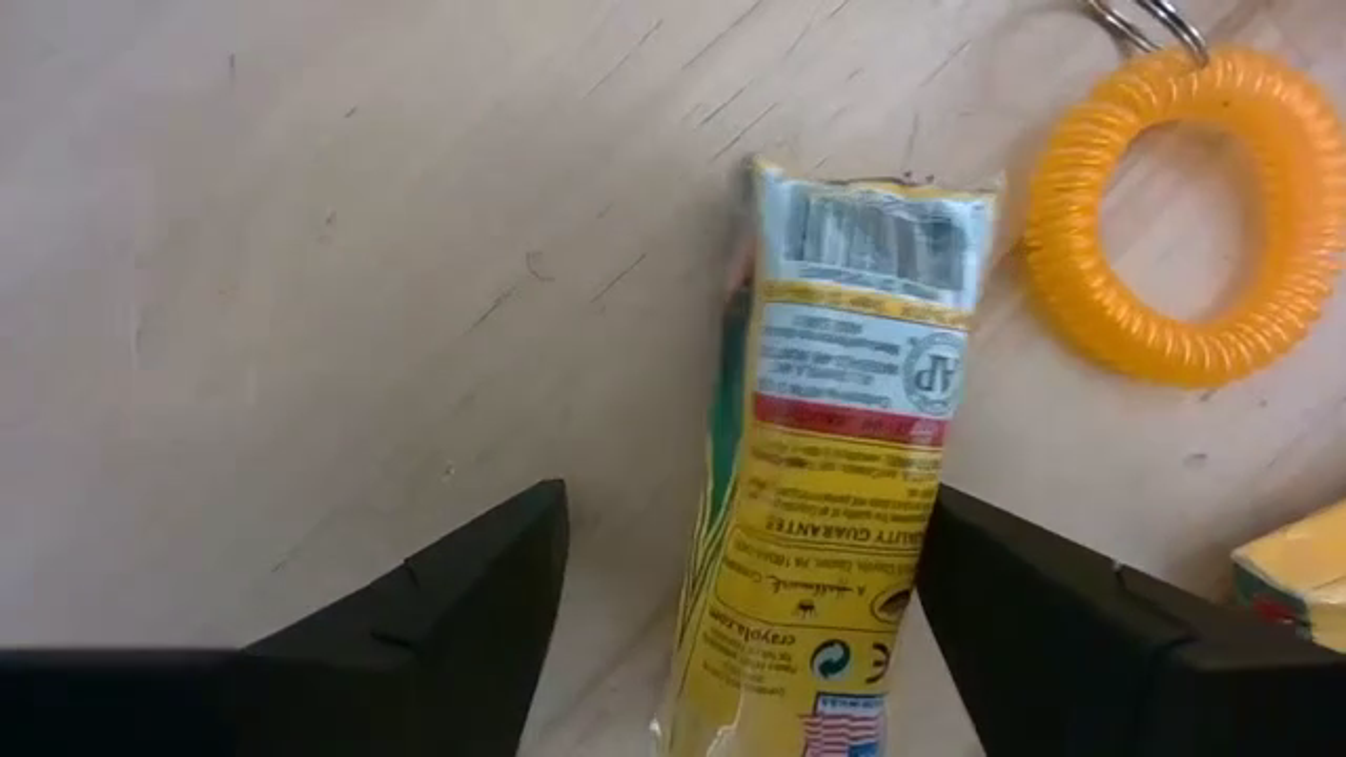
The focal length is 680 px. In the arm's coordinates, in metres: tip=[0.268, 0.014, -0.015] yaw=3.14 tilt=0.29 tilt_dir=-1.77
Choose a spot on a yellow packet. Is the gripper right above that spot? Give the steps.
Yellow packet: pixel (829, 484)
Spot straight below the gripper: (741, 504)
Error right in the picture ≈ 0.008 m
Error up in the picture ≈ 0.008 m
Picture right, in the arm's axes = (cos(yaw), sin(yaw)) = (cos(3.14), sin(3.14)) = (-1.000, 0.002)
Picture up, in the arm's axes = (-sin(yaw), cos(yaw)) = (-0.002, -1.000)
Move = error right × picture right + error up × picture up = 0.008 × (-1.000, 0.002) + 0.008 × (-0.002, -1.000) = (-0.008, -0.008) m
Target = tip + move = (0.268, 0.014) + (-0.008, -0.008) = (0.260, 0.006) m
Distance to move = √((-0.008)² + (-0.008)²) = 0.011 m
Lined up (within 0.02 m)? 0.011 < 0.02, so yes
